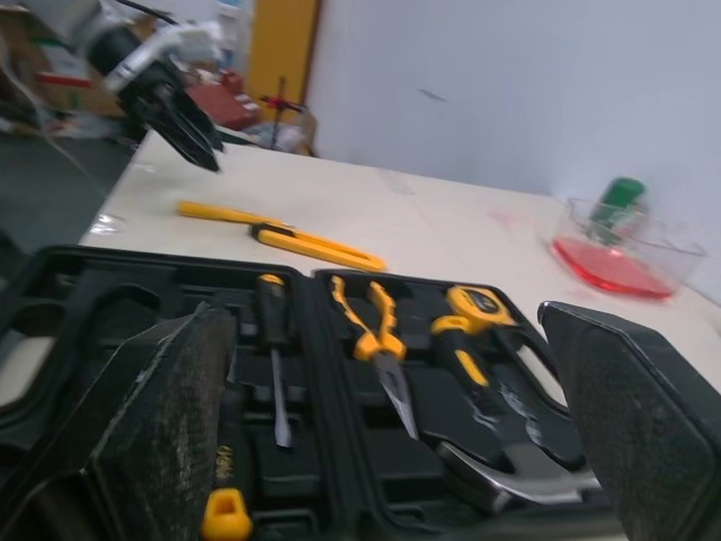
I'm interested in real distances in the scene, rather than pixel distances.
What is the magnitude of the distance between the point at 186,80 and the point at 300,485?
0.392m

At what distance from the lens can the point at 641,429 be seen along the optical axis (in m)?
0.066

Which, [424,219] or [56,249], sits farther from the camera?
[424,219]

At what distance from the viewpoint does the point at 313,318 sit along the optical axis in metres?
0.313

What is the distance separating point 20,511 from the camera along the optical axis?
4.9 centimetres

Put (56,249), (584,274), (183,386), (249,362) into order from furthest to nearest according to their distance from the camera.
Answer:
(584,274) → (56,249) → (249,362) → (183,386)

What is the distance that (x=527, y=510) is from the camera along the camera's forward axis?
21.8 cm

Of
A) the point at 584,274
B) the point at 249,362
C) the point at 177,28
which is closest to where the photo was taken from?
the point at 249,362

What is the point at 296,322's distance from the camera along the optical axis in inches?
12.09

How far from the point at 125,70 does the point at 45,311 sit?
24.1 cm

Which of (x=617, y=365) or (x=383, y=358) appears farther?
(x=383, y=358)

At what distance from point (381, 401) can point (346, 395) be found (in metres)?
0.022

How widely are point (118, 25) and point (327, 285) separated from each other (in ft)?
1.004

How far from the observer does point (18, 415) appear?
201mm

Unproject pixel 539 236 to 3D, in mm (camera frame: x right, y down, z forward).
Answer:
(274, -51, 678)

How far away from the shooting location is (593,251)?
629 millimetres

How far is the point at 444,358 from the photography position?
12.19 inches

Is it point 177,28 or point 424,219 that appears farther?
point 424,219

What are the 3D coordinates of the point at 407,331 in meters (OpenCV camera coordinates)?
(0.035, 0.046, 0.328)

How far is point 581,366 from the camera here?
84 millimetres

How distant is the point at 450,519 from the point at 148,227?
36.3 centimetres

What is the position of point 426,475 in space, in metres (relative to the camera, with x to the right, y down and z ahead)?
(0.033, 0.103, 0.222)

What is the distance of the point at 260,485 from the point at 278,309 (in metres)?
0.132
